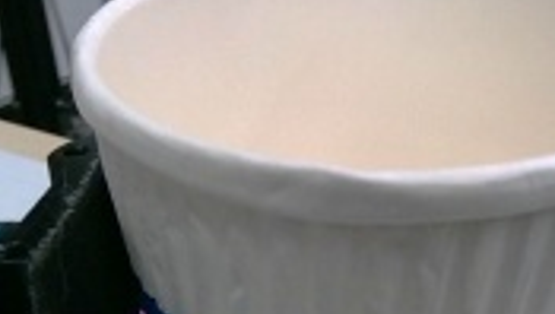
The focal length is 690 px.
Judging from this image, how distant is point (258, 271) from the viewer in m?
0.061

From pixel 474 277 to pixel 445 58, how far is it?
60mm

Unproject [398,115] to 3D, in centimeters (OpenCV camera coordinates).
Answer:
(2.1, -0.7, 11.7)

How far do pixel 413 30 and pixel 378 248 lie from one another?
0.210 feet

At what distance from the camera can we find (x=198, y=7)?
10.0cm

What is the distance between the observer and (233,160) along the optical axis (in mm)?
56

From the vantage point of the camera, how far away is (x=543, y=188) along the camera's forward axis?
0.177 ft

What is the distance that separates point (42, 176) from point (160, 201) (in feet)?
1.792

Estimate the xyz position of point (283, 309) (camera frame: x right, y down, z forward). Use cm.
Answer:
(0.1, 1.4, 6.3)

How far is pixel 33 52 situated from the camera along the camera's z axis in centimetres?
154.3

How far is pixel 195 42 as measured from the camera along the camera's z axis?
0.100m

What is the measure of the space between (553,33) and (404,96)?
0.086ft

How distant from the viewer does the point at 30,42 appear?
1.533m

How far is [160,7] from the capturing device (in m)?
0.094

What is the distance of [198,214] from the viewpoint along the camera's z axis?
6.2 cm

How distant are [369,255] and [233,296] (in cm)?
1.5

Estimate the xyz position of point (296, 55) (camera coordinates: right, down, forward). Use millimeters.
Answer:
(3, -16, 111)
